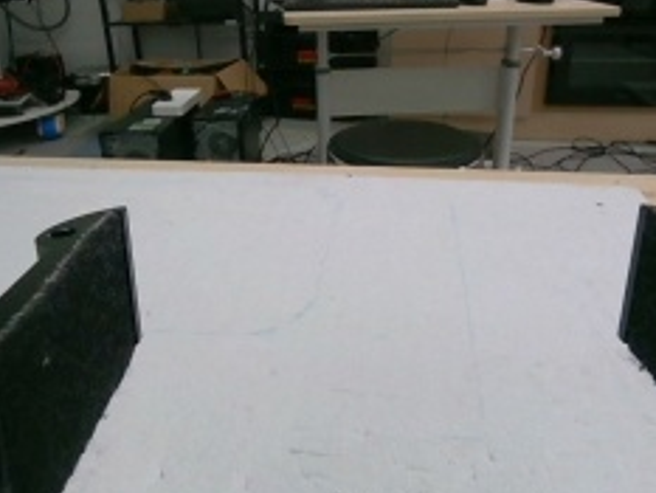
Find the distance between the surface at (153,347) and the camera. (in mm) 262 mm
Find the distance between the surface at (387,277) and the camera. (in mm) 314 mm
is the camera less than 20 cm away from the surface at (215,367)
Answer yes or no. No
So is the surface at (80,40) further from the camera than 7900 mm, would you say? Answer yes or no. No
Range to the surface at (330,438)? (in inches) 8.4 in
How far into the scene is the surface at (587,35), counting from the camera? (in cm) 252.4 cm
